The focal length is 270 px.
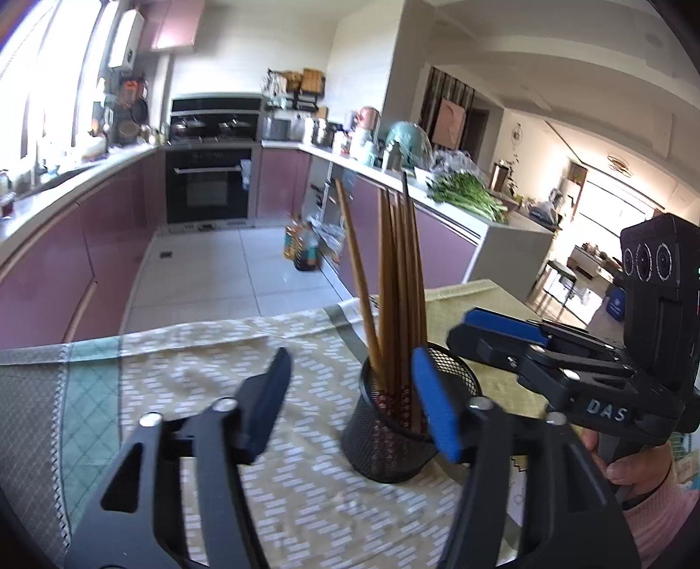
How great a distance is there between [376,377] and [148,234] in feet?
7.284

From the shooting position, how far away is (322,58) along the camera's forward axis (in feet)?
6.852

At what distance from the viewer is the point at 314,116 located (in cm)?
239.8

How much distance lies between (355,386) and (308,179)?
2.030 metres

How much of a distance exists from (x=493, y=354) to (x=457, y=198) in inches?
32.57

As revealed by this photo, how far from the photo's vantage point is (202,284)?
150.7 cm

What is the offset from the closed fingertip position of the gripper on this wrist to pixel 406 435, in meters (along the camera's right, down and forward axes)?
(0.031, 0.052, 0.003)

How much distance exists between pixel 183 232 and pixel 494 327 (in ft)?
8.139

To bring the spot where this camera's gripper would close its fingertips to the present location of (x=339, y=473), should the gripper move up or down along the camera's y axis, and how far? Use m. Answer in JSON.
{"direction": "down", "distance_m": 0.121}

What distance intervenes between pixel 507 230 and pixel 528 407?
24.86 inches

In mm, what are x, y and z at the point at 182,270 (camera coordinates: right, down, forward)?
(-1152, -84, 1573)

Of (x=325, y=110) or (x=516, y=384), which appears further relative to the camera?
(x=325, y=110)

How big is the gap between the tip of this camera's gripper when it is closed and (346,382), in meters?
0.155

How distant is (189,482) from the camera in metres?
0.135

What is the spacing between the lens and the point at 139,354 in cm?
21.6

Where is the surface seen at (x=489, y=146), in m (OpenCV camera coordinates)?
(2.319, -2.293, 3.689)

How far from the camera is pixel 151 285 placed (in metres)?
1.370

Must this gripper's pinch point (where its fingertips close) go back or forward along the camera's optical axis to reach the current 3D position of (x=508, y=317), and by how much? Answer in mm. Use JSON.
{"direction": "forward", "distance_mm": 26}

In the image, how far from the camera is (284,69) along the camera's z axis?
6.594 feet

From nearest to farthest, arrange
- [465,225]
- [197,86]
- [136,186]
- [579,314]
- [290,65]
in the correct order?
1. [465,225]
2. [136,186]
3. [197,86]
4. [290,65]
5. [579,314]

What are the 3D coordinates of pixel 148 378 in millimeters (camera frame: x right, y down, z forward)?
(-208, 98, 204)

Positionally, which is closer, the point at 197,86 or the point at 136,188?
the point at 136,188

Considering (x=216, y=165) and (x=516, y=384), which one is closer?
(x=516, y=384)

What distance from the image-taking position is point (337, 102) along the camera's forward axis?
6.797 ft

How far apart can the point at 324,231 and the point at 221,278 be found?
0.750m

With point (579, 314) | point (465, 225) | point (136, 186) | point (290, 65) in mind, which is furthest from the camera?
point (579, 314)

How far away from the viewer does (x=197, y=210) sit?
6.492 feet
